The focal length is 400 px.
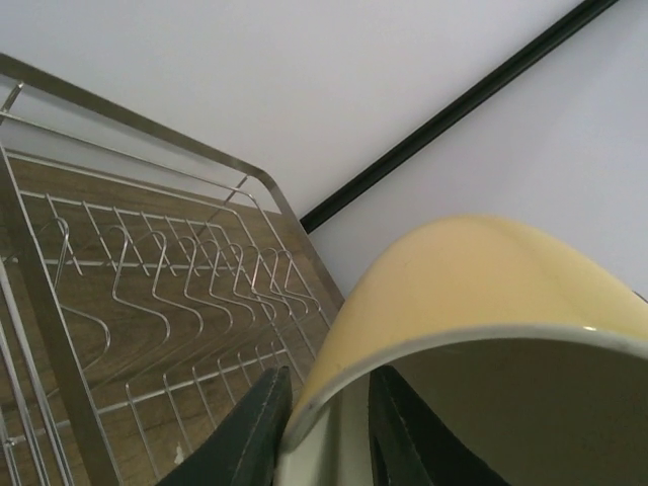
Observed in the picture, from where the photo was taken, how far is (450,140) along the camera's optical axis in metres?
0.772

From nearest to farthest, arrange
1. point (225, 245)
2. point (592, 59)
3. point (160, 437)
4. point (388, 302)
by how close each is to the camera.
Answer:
point (388, 302), point (160, 437), point (225, 245), point (592, 59)

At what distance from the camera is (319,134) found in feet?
1.909

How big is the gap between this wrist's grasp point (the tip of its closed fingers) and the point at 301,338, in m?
0.455

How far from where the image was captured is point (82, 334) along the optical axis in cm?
28.3

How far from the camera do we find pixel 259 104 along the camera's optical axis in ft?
1.487

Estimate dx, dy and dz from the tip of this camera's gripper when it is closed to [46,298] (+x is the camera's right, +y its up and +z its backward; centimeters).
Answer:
(-11.4, 1.4, -6.3)

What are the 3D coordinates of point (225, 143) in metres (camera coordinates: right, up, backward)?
(-0.125, 0.125, -0.480)

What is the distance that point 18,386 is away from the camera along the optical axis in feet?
0.742

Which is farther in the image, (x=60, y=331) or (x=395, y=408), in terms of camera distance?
(x=60, y=331)

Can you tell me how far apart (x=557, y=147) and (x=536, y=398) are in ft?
2.315

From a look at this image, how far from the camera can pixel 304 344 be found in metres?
0.535

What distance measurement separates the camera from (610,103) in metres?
0.676

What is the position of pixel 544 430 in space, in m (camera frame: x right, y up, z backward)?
(0.069, -0.059, -0.125)

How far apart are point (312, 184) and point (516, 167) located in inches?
14.87

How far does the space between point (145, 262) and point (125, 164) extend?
11.5 cm

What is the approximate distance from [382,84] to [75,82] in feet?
1.243

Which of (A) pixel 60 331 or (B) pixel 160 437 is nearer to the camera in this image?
(A) pixel 60 331

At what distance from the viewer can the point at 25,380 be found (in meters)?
0.235

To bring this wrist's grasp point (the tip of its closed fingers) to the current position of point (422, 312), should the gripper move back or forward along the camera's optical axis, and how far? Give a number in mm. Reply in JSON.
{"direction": "back", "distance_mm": 18}

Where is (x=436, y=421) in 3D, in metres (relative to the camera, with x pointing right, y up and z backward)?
(0.018, -0.030, -0.067)

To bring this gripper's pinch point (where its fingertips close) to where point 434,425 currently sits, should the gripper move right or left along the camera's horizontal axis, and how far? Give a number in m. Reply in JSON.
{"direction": "right", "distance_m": 0.017}

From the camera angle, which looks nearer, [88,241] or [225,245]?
[88,241]

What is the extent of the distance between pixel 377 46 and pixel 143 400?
44.1 cm

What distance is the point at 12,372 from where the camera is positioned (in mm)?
225

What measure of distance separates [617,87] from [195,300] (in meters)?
0.760

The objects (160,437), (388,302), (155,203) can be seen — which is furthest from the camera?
(155,203)
